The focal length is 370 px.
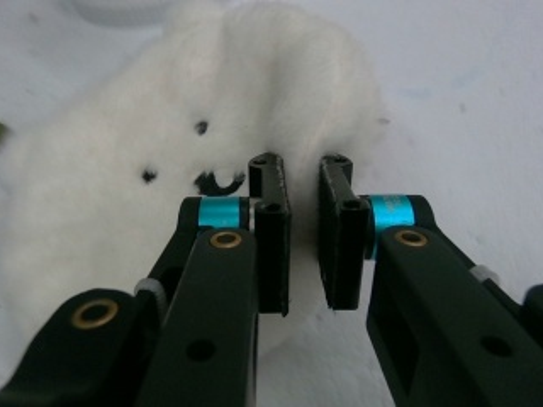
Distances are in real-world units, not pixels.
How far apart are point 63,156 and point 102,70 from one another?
0.074 meters

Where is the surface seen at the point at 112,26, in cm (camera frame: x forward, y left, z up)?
(24.2, 10.5, 11.8)

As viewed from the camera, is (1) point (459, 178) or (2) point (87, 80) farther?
(2) point (87, 80)

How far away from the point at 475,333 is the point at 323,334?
0.073 m

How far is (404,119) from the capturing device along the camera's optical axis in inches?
6.27

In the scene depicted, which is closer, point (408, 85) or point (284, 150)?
point (284, 150)

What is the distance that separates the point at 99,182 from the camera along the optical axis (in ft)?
0.535

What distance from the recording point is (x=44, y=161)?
174mm

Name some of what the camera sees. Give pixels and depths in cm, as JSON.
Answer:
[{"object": "plush", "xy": [189, 170], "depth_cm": 16.0}]

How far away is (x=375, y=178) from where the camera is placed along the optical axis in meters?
0.147

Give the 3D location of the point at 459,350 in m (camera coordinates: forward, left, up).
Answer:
(0.049, -0.025, -0.019)

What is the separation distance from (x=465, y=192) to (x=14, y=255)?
0.595 ft

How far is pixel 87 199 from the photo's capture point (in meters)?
0.159

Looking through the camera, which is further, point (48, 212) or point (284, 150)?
point (48, 212)

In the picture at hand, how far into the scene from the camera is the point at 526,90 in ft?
0.511

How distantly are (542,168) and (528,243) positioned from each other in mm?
32

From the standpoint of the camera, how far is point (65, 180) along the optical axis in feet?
0.543

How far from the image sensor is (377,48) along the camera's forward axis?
0.186 metres
